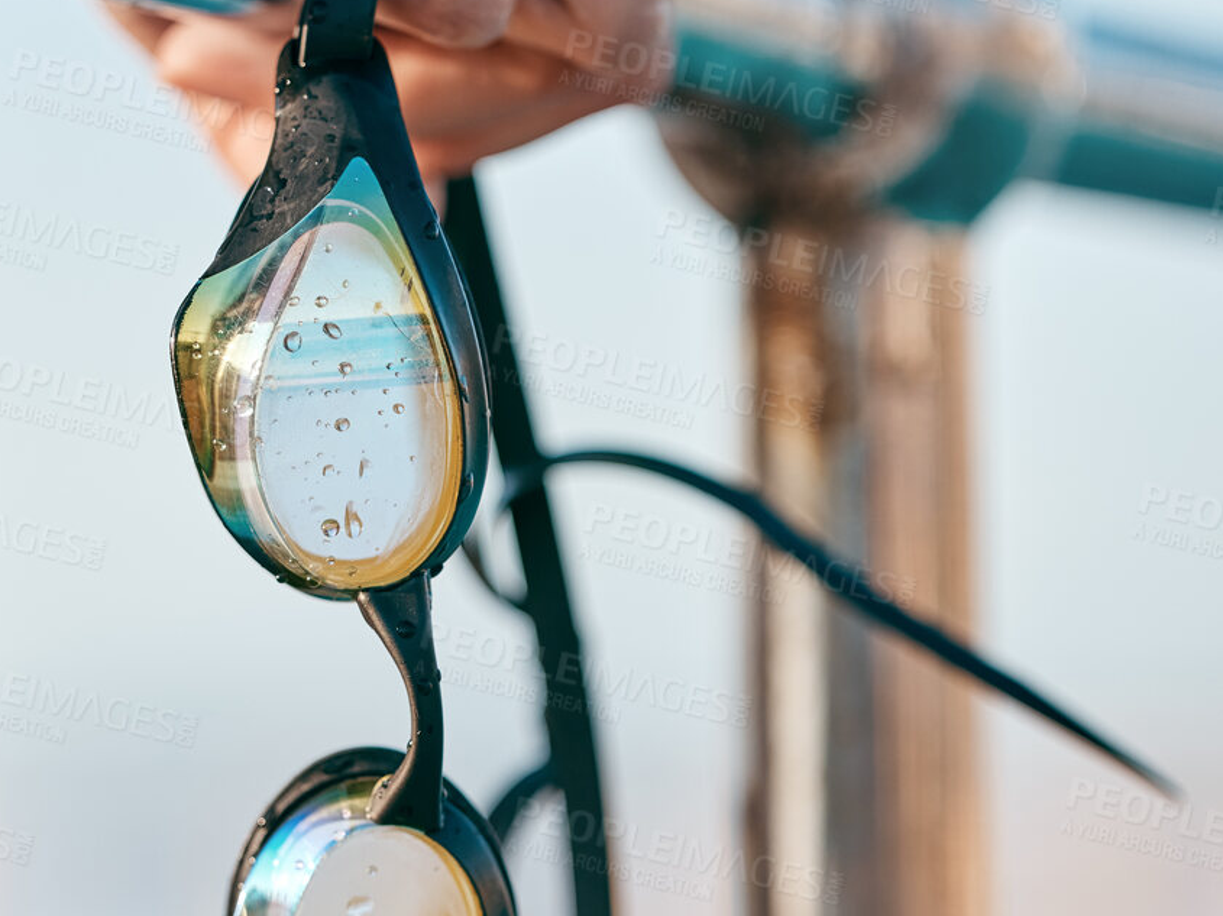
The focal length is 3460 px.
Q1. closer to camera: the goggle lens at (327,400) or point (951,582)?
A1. the goggle lens at (327,400)

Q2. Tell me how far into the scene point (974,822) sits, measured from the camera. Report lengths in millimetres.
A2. 737 mm

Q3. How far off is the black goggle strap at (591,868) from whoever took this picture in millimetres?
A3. 583 mm

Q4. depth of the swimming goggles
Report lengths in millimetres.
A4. 497 mm

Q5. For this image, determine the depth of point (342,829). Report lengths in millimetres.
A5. 509 mm

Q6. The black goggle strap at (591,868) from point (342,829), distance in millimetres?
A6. 87 mm

